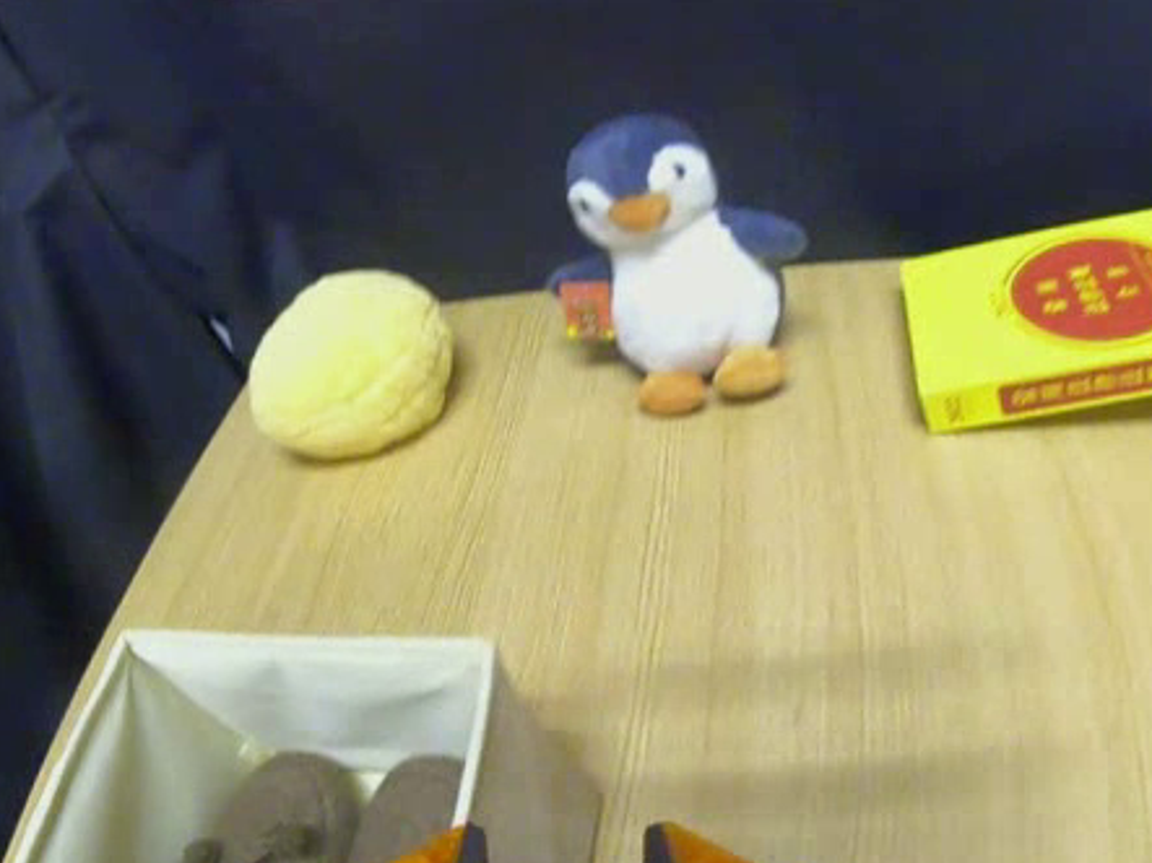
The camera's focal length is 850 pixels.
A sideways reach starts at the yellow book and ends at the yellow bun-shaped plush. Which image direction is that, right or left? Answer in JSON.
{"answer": "left"}
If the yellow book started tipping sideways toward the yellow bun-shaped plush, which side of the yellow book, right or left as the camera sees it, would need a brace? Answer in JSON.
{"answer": "left"}
